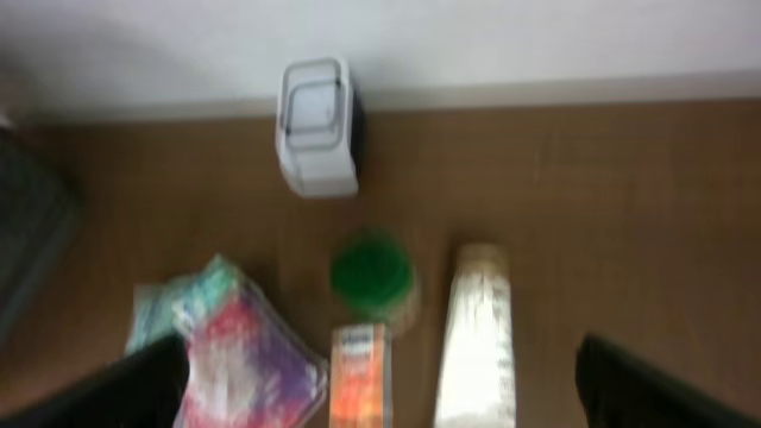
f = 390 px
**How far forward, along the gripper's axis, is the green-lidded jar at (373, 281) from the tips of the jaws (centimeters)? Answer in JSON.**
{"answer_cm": 18.9}

